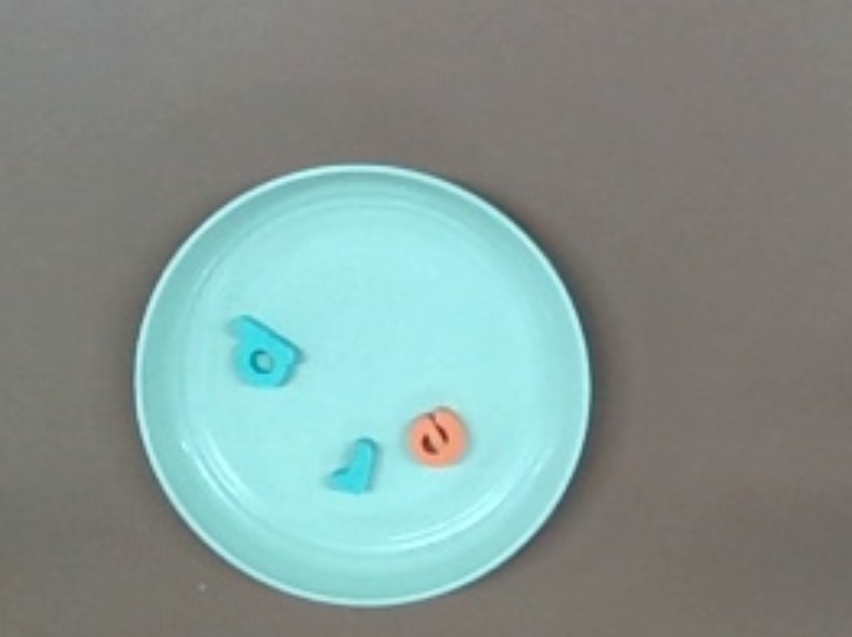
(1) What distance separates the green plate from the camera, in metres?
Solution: around 0.564 m
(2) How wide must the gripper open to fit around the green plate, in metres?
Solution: around 0.199 m
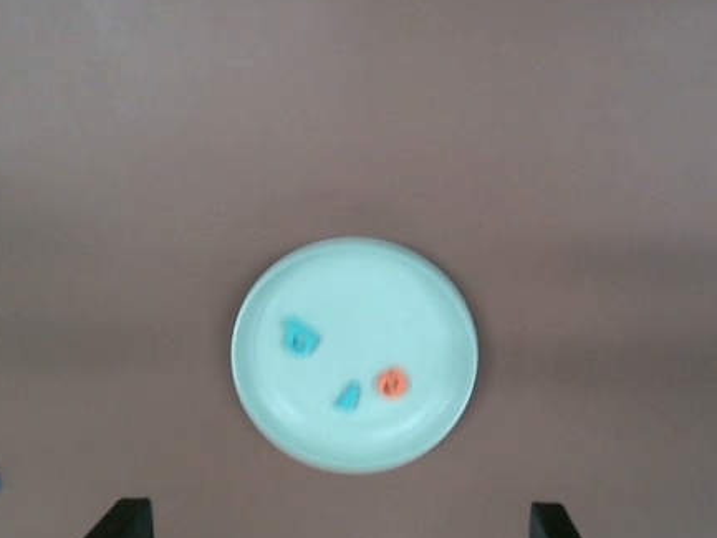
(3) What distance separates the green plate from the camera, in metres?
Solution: around 0.536 m
